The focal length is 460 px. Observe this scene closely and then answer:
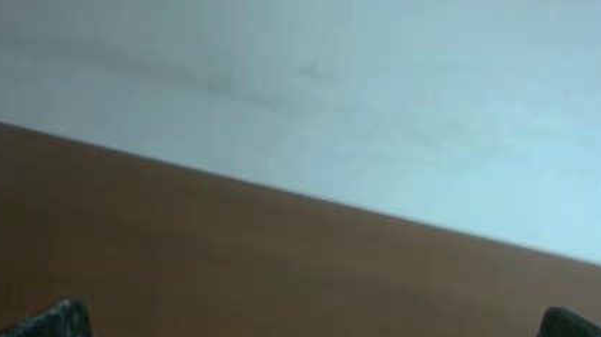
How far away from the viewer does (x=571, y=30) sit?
1.690 ft

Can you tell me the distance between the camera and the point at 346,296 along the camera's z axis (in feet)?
1.56

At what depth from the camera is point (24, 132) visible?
675mm

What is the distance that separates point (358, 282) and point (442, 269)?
4.68 inches

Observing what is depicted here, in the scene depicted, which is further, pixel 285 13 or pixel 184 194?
pixel 184 194

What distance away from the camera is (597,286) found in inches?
22.53

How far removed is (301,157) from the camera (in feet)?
2.07

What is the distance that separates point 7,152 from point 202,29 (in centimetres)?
30.4

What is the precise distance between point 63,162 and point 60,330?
1.967 ft

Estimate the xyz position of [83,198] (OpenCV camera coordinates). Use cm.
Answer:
(-25.4, 3.5, 55.3)

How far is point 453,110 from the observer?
1.876 ft

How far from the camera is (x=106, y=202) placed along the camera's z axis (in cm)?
55.2

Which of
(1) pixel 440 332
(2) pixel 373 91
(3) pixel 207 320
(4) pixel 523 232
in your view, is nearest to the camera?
(3) pixel 207 320

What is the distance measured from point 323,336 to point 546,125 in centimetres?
37.9

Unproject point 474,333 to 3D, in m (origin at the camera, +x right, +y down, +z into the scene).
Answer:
(0.176, 0.166, 0.457)

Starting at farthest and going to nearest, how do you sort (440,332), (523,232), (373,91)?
1. (523,232)
2. (373,91)
3. (440,332)

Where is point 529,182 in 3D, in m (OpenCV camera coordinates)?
(0.301, 0.019, 0.593)

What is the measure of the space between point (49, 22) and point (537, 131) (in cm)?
64.4

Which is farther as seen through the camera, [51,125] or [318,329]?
[51,125]

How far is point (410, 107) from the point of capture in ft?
1.90

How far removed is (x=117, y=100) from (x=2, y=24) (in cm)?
17.7

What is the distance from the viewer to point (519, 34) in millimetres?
526
